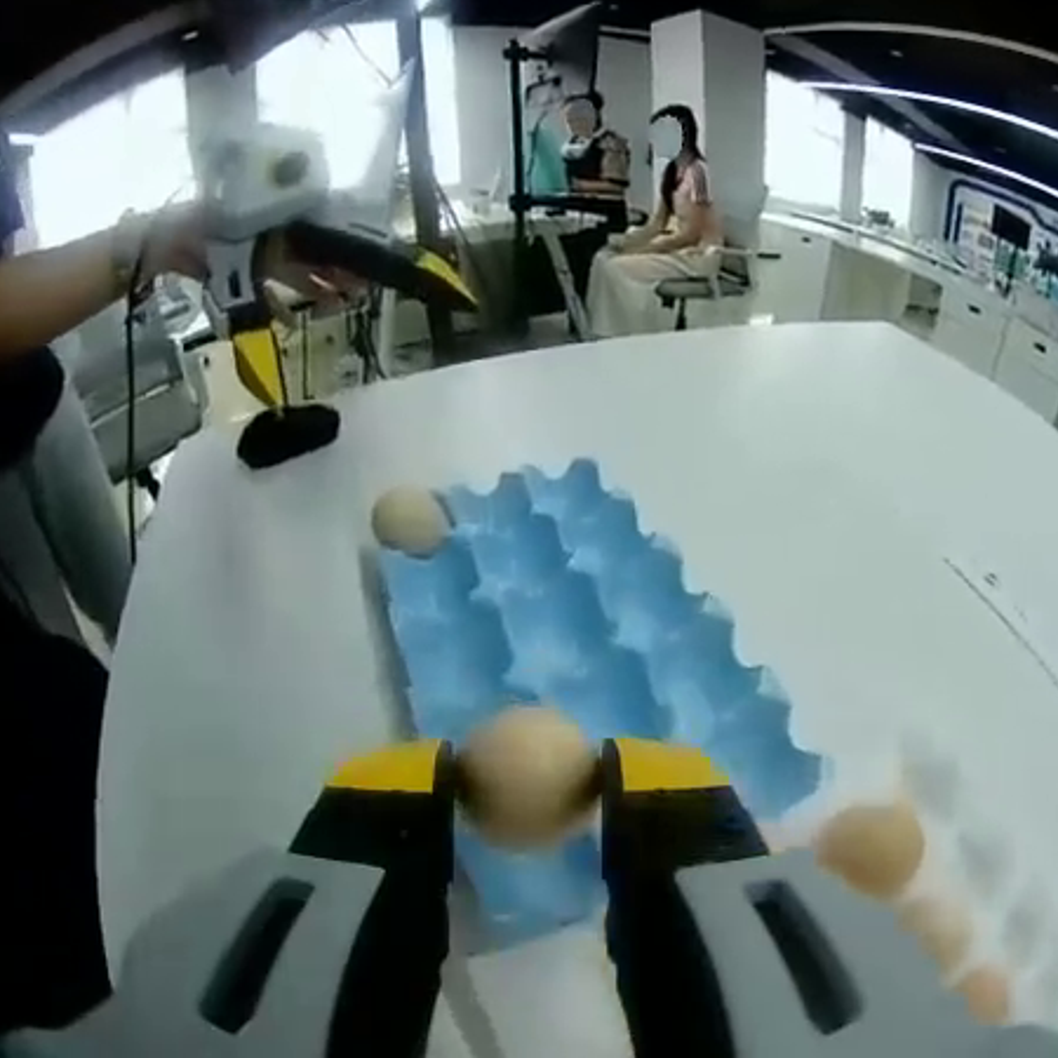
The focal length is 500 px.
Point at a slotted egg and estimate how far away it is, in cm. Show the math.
Location: (407, 518)
Edge pixels: (372, 521), (450, 521)
Apparent size = 450 - 372 = 78 px
Real size ≈ 4.3 cm
Depth = focal length * real size / apparent size = 500 * 4.3 / 78 = 27.6 cm
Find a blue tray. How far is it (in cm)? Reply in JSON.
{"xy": [570, 643], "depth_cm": 21.7}
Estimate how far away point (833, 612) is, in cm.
24.8
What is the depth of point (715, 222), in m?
1.718
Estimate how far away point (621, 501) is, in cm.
28.4
